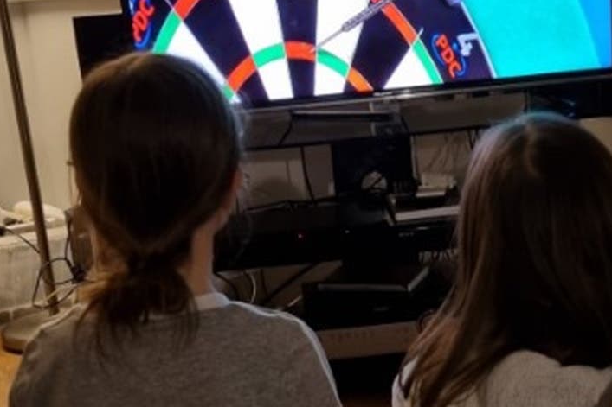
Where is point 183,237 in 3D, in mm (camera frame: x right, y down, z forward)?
(-112, 31, 992)

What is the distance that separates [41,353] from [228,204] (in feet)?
0.72

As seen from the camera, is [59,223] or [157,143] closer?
[157,143]

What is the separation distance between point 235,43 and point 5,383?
3.53ft

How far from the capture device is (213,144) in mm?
974

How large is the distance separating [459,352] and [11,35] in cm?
183

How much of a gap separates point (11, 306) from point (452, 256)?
1.32 m

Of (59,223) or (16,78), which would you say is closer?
(16,78)

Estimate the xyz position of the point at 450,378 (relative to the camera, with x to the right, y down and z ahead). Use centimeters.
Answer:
(14, 17, 105)

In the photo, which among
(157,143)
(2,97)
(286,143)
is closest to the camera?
(157,143)

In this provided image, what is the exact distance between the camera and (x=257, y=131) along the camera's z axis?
8.06 ft

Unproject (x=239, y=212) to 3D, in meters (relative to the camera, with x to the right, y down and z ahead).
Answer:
(-0.15, 0.02, 2.51)

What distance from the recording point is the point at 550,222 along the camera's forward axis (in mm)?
1070

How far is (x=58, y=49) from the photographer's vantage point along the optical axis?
340 centimetres

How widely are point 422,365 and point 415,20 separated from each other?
4.33 ft

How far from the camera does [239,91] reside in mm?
2357

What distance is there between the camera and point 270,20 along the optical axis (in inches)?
91.2

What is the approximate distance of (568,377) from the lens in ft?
3.31

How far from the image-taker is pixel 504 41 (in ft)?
7.56

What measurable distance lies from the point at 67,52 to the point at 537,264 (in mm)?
2546

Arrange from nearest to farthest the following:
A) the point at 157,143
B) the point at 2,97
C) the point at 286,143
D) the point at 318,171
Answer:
the point at 157,143 < the point at 286,143 < the point at 318,171 < the point at 2,97

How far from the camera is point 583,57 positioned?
2.31 metres

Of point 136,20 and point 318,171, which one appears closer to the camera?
point 136,20
